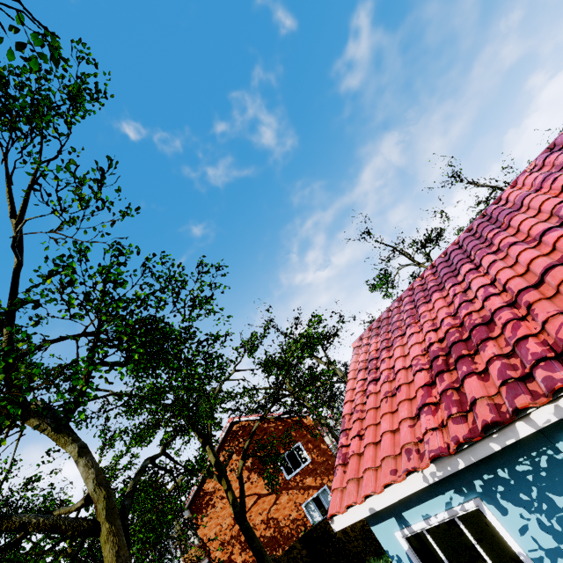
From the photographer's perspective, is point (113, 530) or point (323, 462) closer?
point (113, 530)

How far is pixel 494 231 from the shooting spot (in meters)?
6.95

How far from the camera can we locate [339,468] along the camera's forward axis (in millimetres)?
6539

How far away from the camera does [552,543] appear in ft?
13.2

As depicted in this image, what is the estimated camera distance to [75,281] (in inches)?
180

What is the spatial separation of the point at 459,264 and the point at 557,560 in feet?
18.7

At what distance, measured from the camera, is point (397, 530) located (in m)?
5.55

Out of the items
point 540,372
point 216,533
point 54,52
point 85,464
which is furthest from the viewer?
point 216,533

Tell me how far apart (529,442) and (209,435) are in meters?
13.7

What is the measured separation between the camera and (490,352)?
184 inches

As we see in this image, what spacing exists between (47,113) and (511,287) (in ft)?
33.9

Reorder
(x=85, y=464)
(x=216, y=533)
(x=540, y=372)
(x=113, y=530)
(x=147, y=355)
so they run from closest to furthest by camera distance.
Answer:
(x=540, y=372) < (x=113, y=530) < (x=85, y=464) < (x=147, y=355) < (x=216, y=533)

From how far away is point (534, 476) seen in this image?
4.14 meters

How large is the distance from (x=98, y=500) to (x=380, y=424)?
6.60 m

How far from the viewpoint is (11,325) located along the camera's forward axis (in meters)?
7.49

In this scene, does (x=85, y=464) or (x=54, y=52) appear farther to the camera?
(x=85, y=464)

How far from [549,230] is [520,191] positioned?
257 centimetres

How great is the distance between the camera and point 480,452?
159 inches

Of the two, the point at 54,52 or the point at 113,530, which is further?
the point at 113,530

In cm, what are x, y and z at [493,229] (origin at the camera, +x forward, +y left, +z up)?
(713, -536, 133)

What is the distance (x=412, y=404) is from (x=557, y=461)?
219cm

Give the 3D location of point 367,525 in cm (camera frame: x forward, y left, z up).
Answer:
(1331, -406, -1154)

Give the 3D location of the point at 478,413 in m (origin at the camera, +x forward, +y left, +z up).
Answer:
(4.19, -2.92, -1.96)
